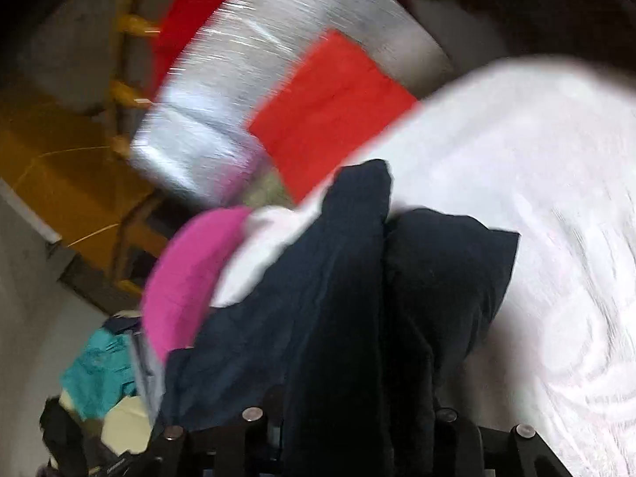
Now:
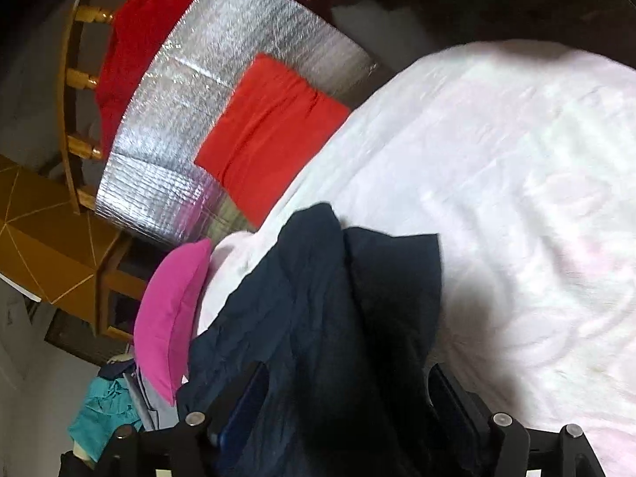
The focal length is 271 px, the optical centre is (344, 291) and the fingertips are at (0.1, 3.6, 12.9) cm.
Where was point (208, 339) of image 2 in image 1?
[231, 314]
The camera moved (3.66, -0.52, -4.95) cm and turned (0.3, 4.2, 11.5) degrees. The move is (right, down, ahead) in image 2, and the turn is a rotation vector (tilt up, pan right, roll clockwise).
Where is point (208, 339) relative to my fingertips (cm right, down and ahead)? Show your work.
Same point in image 1: (231, 314)
Lens distortion: too large to triangulate
Depth ~ 31.9 cm
Right of the camera ~ -17.8 cm
Down from the camera ~ 6.2 cm
Offset = (right, down, depth) - fingertips = (-17.8, 6.2, 31.9) - (0.1, 3.6, 12.9) = (-17.9, 2.6, 19.0) cm
If I closed now, would that point be between the fingertips? no
